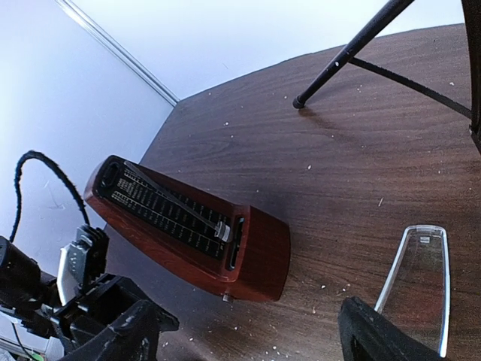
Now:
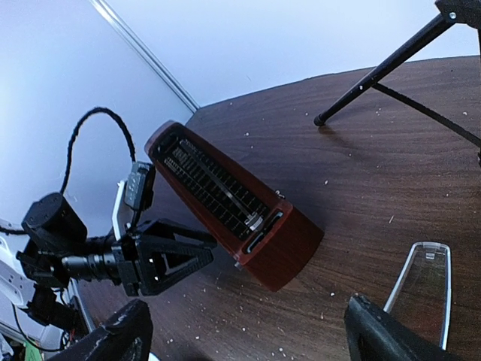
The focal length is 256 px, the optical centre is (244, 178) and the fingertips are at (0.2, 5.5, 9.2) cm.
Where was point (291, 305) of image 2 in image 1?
[281, 301]
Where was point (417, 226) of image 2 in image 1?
[409, 208]
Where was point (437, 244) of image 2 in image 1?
[432, 226]
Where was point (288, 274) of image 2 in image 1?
[279, 273]
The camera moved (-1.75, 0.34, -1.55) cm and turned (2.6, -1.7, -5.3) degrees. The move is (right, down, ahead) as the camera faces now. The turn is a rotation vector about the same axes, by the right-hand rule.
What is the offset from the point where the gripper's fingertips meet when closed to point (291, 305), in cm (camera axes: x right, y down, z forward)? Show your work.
Match in image 1: (281, 301)
Lens distortion: too large to triangulate
Estimated depth ≈ 24.8 cm
Right of the camera ≈ 5.1 cm
Down from the camera ≈ 13.6 cm
Offset = (right, down, depth) − fingertips = (5.1, 13.6, 24.8) − (0.2, 5.5, 9.2) = (4.9, 8.1, 15.6) cm
If I closed now, would that point be between the fingertips? no
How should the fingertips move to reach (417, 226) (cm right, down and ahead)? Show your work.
Match in image 1: (409, 208)
Lens distortion: too large to triangulate
Estimated depth ≈ 21.6 cm
Right of the camera ≈ 17.7 cm
Down from the camera ≈ 4.9 cm
Offset = (right, down, depth) − fingertips = (17.7, 4.9, 21.6) − (0.2, 5.5, 9.2) = (17.5, -0.6, 12.4) cm
If I closed now, would that point be between the fingertips? no
